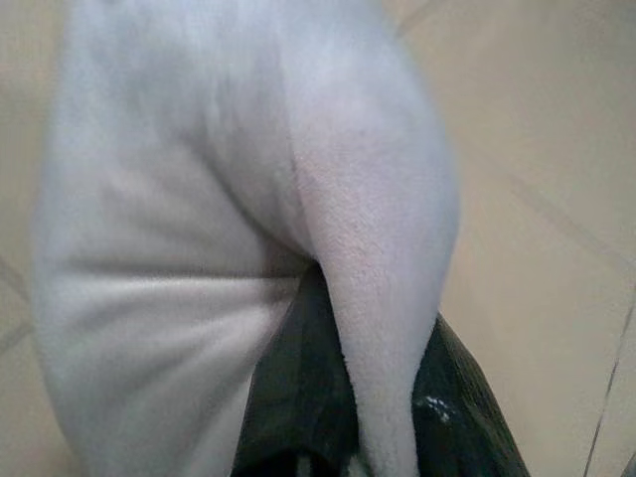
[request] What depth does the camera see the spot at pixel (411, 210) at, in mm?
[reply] Depth: 66 mm.
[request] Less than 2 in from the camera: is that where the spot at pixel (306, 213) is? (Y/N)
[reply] N
